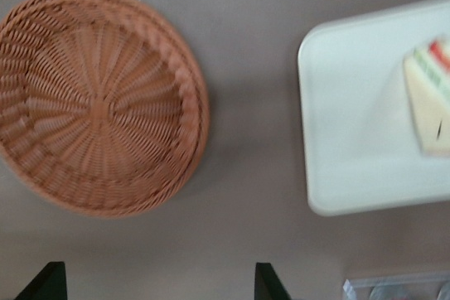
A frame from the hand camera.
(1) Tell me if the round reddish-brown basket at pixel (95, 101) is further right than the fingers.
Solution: No.
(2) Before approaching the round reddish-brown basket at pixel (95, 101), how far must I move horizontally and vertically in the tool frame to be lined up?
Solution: 11.1 cm to the left, 9.1 cm up.
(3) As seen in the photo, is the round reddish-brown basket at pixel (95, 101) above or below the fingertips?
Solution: Above.
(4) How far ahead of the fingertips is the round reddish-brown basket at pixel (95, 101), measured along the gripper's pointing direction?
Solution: 29.6 cm.
